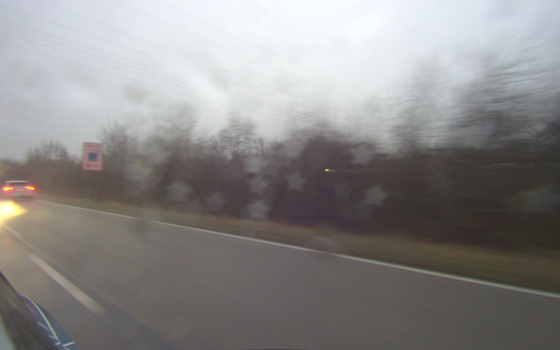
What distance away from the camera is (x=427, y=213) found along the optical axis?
29.9 ft

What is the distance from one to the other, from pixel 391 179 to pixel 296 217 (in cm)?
424

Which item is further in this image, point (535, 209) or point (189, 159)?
point (189, 159)

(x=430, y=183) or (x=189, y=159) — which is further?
(x=189, y=159)

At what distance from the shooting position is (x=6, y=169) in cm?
7989

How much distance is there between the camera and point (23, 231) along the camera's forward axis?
916 cm

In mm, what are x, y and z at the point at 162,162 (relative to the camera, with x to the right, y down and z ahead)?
(-7487, -734, 19343)

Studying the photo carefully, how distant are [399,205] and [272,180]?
5.58 meters

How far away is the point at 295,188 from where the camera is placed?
11.9 metres

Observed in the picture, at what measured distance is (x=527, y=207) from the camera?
7.16 m

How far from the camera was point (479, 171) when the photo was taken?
30.3 ft

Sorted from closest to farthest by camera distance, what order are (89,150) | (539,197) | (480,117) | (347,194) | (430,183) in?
1. (539,197)
2. (430,183)
3. (480,117)
4. (347,194)
5. (89,150)

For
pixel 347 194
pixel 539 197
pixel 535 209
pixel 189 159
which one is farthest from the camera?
pixel 189 159

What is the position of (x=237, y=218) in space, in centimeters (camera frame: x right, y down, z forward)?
(-178, 201, 1367)

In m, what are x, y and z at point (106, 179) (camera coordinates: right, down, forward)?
(-15.65, 0.52, 26.88)

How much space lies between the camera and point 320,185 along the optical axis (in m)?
12.3

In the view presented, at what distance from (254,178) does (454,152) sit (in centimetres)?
813

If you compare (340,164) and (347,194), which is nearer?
(340,164)

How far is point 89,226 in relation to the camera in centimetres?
995

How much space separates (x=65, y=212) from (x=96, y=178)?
16115 mm

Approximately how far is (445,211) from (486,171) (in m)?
1.85

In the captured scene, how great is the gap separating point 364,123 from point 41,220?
1578 centimetres

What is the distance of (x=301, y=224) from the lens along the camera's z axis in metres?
13.4
